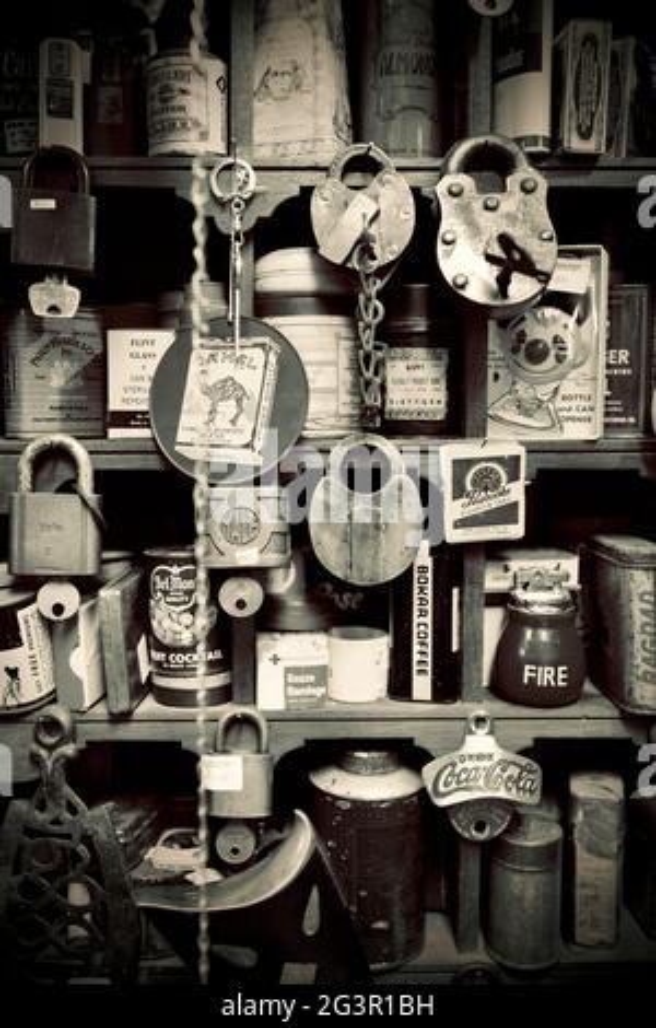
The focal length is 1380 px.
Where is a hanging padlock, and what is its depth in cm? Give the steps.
Pixel: (495, 226)
Endpoints: (479, 136), (508, 316)
Size in the image = √((508 − 479)² + (316 − 136)²) = 182 px
Actual size ≈ 11.4 cm
Distance from the camera = focal length × actual size ÷ size in the image = 1380 × 11.4 ÷ 182 = 86.4 cm
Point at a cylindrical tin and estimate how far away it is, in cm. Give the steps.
Pixel: (377, 847)
Endpoints: (357, 751), (399, 963)
Size in the image = √((399 − 357)² + (963 − 751)²) = 216 px
Actual size ≈ 14.6 cm
Distance from the camera = focal length × actual size ÷ size in the image = 1380 × 14.6 ÷ 216 = 93.3 cm
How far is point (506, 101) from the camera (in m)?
0.90
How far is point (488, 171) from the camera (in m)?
0.90
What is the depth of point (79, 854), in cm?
87.1
